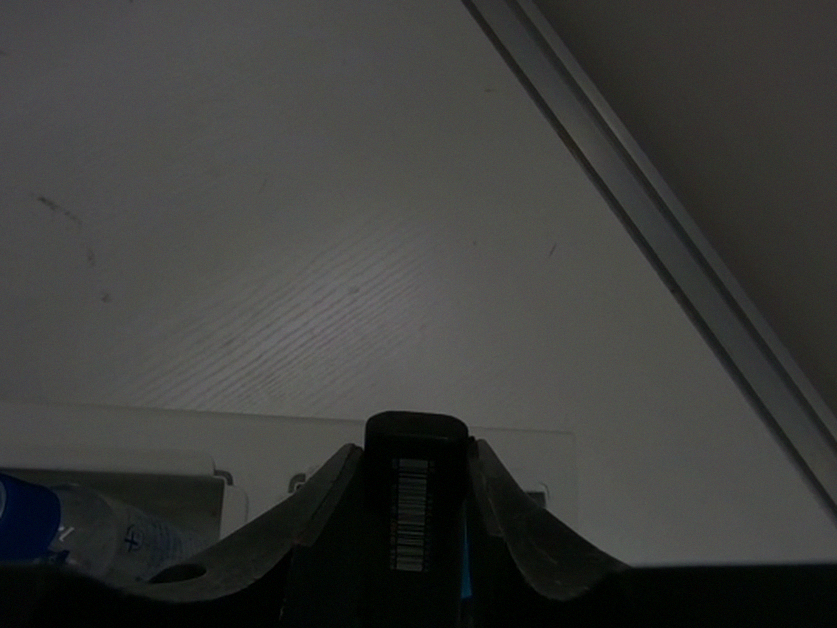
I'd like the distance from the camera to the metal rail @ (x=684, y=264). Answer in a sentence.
Relative to the camera, the metal rail @ (x=684, y=264) sits at a depth of 38 cm.
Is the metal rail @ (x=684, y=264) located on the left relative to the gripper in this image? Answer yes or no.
No
